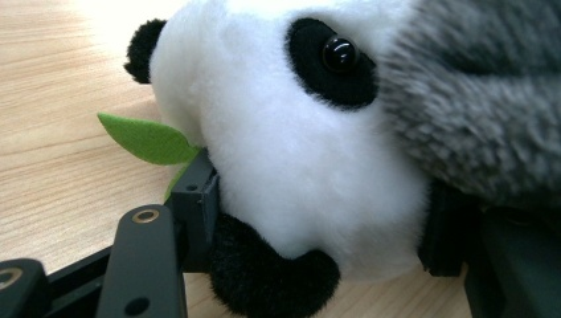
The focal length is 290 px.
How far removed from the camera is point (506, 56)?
0.063 m

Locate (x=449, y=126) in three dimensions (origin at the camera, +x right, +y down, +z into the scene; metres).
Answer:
(0.042, -0.008, 0.071)

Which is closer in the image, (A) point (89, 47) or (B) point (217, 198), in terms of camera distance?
(B) point (217, 198)

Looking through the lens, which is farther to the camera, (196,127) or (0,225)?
(0,225)

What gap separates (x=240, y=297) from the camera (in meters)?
0.071

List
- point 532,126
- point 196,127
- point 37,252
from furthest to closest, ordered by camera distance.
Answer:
point 37,252 > point 196,127 > point 532,126

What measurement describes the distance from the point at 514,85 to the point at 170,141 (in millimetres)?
99

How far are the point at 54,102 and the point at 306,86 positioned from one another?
145mm

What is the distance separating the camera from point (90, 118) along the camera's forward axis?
0.485 ft

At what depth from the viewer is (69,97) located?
0.151m

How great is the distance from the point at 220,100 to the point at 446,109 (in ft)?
0.187

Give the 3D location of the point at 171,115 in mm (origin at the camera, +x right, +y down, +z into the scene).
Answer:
(-38, -15, 99)

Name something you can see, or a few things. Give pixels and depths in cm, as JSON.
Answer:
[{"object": "hard glossy black bead eye", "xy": [340, 53], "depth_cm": 7.0}, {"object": "flat green felt leaf", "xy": [148, 139], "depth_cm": 10.1}, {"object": "black-and-white panda plush toy", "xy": [285, 164], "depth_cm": 7.3}, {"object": "table", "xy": [60, 80], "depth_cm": 15.4}]

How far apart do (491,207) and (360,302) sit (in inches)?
3.60

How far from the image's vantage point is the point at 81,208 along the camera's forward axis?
4.93 inches

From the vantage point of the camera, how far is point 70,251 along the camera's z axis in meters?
0.116

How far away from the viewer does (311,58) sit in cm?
7.1

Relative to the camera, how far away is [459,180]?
0.073 meters
